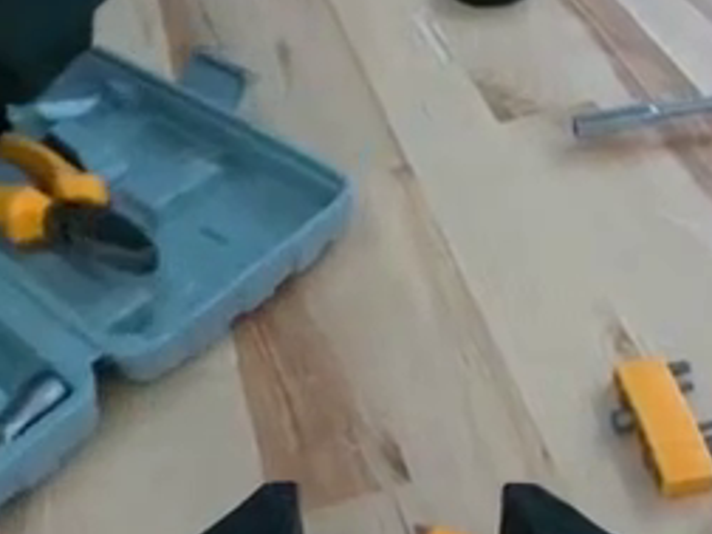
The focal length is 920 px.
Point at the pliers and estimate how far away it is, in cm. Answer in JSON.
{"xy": [32, 190], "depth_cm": 36.7}
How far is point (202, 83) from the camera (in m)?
0.454
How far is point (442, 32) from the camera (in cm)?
47.4
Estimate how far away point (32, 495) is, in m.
0.320
